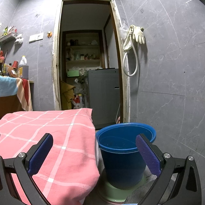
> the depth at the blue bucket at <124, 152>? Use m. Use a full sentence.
The camera sees the blue bucket at <124, 152> at a depth of 0.278 metres.
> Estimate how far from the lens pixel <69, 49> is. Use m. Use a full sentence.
The picture puts pixel <69, 49> at a depth of 1.957 metres.
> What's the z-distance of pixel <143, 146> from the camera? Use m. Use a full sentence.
Looking through the camera, pixel <143, 146> is about 0.093 metres away.
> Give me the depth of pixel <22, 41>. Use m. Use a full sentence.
From the viewpoint of this photo, pixel <22, 41> is 0.667 metres away.
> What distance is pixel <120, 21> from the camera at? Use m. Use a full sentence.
Relative to the camera, pixel <120, 21> sits at a depth of 0.893 metres.
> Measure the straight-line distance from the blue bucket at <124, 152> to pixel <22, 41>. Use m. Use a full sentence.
The vector from the blue bucket at <124, 152> to pixel <22, 41> has a length of 1.321 metres.
